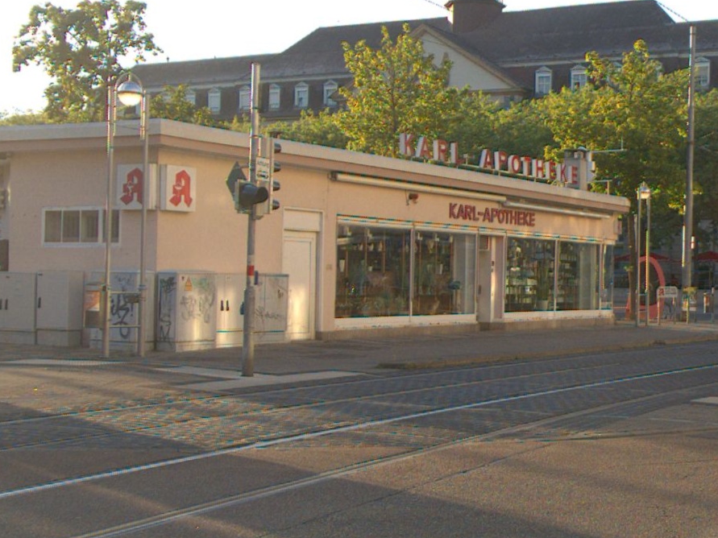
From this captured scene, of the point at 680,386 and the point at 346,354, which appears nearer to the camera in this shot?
the point at 680,386

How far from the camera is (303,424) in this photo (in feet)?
41.3

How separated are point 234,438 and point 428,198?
21.7 meters

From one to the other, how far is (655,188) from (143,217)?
3037 centimetres

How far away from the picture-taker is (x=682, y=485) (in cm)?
905

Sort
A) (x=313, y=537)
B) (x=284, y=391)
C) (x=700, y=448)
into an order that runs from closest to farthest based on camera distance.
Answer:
(x=313, y=537)
(x=700, y=448)
(x=284, y=391)

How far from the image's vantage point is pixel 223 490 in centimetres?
867

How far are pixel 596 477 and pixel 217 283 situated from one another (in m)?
16.5

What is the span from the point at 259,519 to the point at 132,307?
55.5ft

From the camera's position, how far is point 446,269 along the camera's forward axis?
35211 mm

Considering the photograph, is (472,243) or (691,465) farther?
(472,243)

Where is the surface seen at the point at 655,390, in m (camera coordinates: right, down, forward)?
(3.76, 1.47, 16.24)

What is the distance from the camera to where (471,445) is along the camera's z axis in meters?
10.8

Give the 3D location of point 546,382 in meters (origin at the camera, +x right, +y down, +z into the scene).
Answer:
(2.59, 1.49, 17.82)

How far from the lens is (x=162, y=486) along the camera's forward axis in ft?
28.7

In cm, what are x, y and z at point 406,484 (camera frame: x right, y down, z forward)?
(32, 138, 880)

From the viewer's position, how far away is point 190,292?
962 inches

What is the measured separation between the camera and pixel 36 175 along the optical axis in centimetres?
2628

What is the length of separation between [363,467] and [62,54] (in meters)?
35.2

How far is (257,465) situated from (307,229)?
19.0 metres

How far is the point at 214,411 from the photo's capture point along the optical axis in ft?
44.5

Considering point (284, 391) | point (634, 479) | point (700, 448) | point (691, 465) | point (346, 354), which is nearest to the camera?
point (634, 479)

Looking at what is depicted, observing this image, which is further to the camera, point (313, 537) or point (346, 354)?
point (346, 354)
